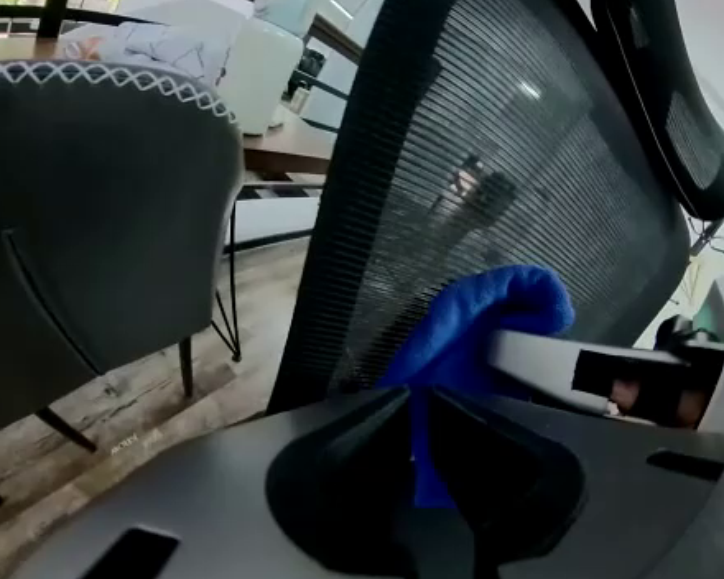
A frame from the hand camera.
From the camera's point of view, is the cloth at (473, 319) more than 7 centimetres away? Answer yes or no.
yes
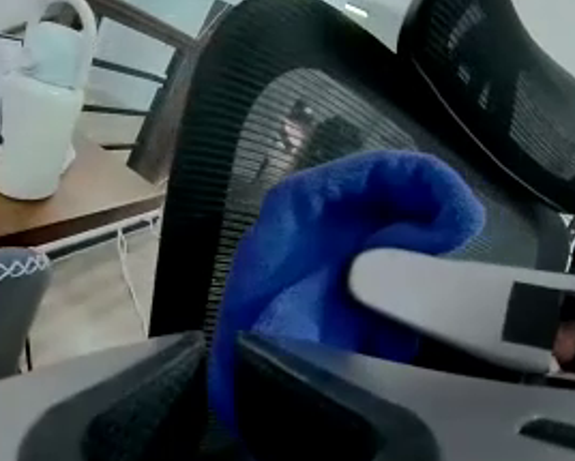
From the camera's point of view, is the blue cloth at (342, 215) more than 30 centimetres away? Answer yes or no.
no
